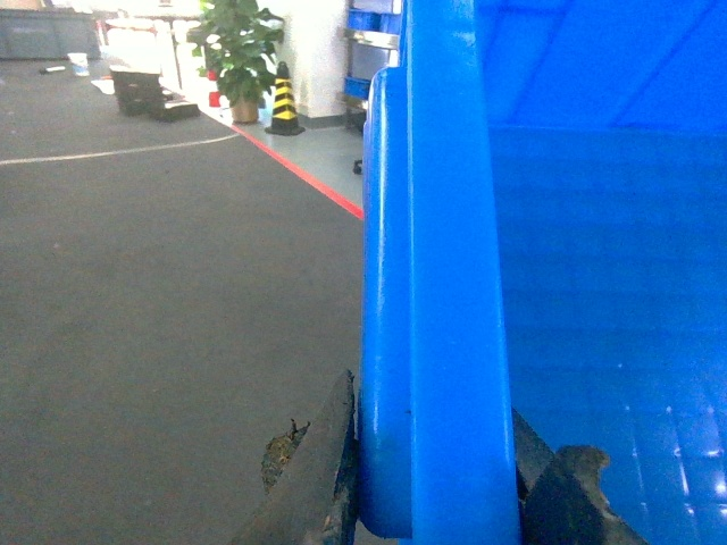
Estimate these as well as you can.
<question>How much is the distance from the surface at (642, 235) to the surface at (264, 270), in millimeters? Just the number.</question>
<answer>542</answer>
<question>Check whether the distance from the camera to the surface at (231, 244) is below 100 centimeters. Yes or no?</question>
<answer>Yes.</answer>
